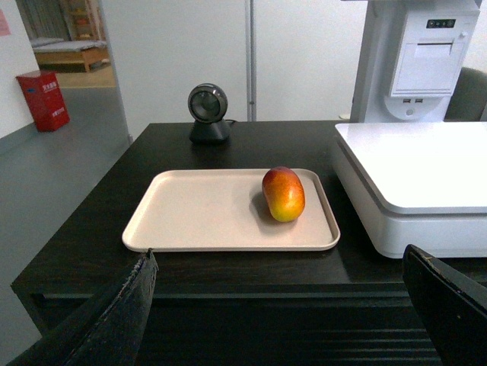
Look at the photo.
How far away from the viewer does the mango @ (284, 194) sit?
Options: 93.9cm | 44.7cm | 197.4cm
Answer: 44.7cm
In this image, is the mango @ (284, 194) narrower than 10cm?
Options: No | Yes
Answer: Yes
